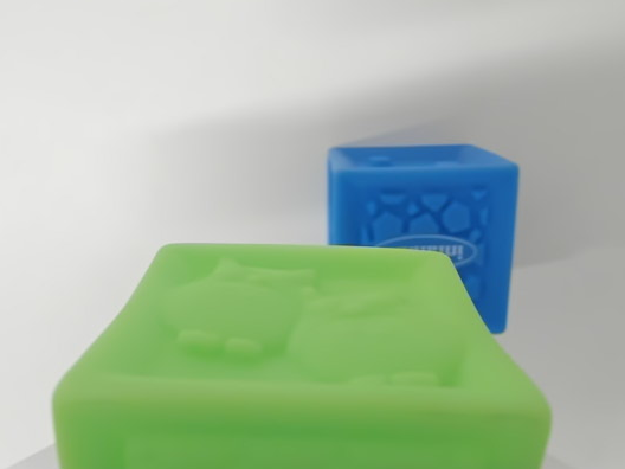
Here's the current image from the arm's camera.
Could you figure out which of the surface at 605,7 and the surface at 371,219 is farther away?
The surface at 605,7.
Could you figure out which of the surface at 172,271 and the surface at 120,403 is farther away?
The surface at 172,271.
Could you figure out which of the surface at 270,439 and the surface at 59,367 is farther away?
The surface at 59,367.
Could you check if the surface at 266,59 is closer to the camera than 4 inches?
No.
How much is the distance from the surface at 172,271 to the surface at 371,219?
3.5 inches.
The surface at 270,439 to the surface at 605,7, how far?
7.9 inches.
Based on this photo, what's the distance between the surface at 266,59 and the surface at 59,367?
5.8 inches.
